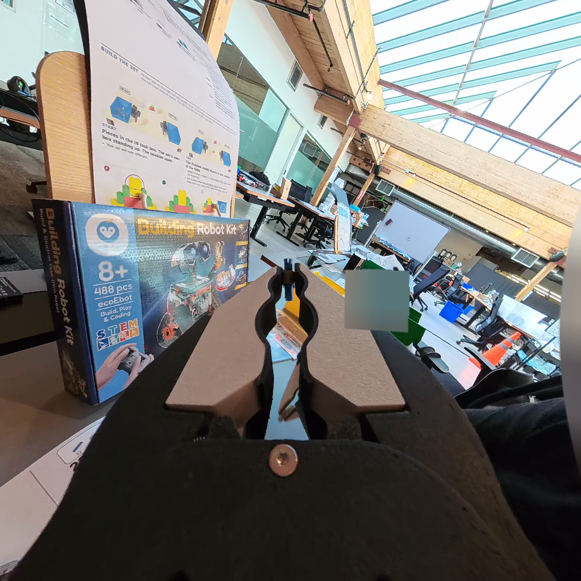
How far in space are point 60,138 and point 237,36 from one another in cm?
539.7

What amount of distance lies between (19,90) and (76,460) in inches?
72.67

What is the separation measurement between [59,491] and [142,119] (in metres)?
0.432

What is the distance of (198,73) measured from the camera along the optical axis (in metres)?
0.408

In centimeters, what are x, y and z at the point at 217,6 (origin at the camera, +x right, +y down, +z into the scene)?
(-69.2, -268.9, 230.8)

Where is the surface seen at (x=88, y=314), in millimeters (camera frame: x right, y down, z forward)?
(-211, 25, 255)

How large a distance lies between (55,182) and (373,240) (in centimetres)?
412.8

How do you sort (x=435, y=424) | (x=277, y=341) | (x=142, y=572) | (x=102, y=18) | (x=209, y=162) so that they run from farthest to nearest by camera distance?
(x=277, y=341)
(x=209, y=162)
(x=102, y=18)
(x=435, y=424)
(x=142, y=572)

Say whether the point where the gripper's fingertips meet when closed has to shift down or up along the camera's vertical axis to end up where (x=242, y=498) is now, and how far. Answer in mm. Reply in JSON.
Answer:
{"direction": "down", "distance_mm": 53}

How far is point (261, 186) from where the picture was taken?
2.997 metres

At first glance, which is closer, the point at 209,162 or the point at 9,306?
the point at 9,306

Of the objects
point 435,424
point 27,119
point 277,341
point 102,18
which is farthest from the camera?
point 27,119

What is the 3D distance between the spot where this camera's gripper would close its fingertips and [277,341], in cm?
45.6

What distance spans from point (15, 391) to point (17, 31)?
457.7cm

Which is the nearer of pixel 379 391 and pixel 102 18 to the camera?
pixel 379 391

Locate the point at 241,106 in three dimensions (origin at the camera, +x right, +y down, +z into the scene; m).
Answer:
(-0.969, -3.636, 4.806)

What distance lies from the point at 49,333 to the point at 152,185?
0.262 meters

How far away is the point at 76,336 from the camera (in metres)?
0.256

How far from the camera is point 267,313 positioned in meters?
0.101

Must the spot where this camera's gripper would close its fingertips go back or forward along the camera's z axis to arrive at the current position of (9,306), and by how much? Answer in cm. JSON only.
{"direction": "forward", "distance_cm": 20.0}

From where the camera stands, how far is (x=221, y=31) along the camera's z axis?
2.466m

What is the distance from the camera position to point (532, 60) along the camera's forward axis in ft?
14.761

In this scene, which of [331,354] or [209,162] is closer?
[331,354]

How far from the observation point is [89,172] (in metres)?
0.298

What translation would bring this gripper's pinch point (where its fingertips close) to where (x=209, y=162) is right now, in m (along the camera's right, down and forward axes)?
(-0.153, -0.229, 0.312)

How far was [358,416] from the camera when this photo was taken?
0.063 m

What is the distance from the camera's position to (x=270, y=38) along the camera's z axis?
14.427 ft
